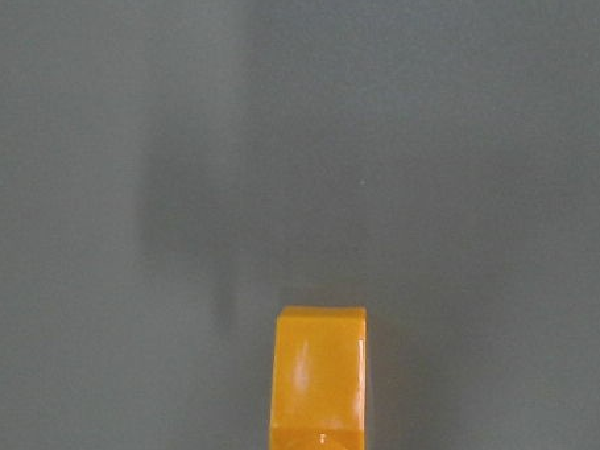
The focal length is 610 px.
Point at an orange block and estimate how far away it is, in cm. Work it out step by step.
Location: (321, 341)
Edges: (271, 415), (363, 417)
Apparent size = sqrt((363 - 271)^2 + (417 - 415)^2) = 92 px
True size ≈ 3.0 cm
Distance from the camera = focal length * true size / apparent size = 610 * 3.0 / 92 = 19.9 cm
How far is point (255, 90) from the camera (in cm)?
22.9
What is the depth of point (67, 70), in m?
0.235
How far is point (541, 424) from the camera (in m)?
0.227
